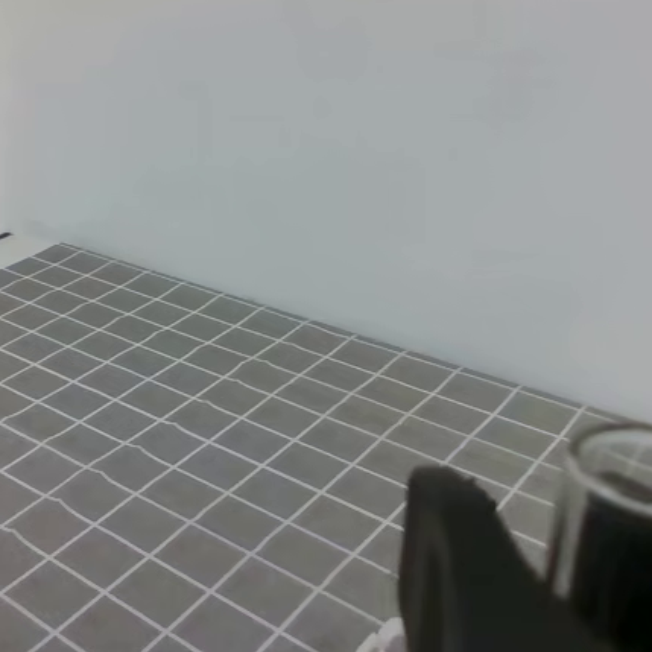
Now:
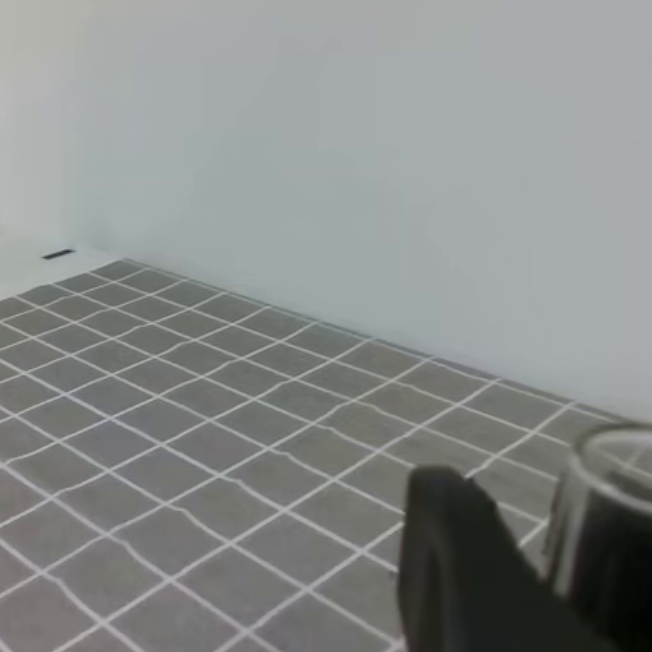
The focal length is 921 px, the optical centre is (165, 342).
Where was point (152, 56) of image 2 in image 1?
[78, 80]
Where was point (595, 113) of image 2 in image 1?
[411, 148]
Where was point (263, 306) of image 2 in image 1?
[178, 282]
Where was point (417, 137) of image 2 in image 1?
[290, 157]
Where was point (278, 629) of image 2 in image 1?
[211, 519]
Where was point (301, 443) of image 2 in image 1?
[216, 392]
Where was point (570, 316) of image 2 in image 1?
[401, 289]
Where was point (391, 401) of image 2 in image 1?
[278, 357]
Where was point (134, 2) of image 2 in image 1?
[60, 35]
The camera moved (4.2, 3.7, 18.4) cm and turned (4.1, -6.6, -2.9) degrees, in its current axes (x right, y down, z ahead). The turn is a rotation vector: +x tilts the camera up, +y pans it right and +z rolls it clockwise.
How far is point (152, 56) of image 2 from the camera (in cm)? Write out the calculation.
Match in image 1: (78, 80)
Lens distortion: small
Without the rotation = (78, 80) rotated by (-4.1, 6.6, 2.9) degrees = (196, 149)
Parallax in y = 149 − 56 = 93 px
Pixels from centre = 149 − 342 = -193 px
Depth = (focal length × move down − pixels from centre × move ahead) / parallax = (921 × 3.7 − (-193) × 18.4) / 93 = (3407.7 − (-3551.2)) / 93 = 6958.9 / 93 = 74.8 cm
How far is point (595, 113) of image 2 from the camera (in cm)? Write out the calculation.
Match in image 1: (411, 148)
Lens distortion: small
Without the rotation = (411, 148) rotated by (-4.1, 6.6, 2.9) degrees = (533, 225)
Parallax in y = 225 − 113 = 112 px
Pixels from centre = 225 − 342 = -117 px
Depth = (focal length × move down − pixels from centre × move ahead) / parallax = (921 × 3.7 − (-117) × 18.4) / 112 = (3407.7 − (-2152.8)) / 112 = 5560.5 / 112 = 49.6 cm
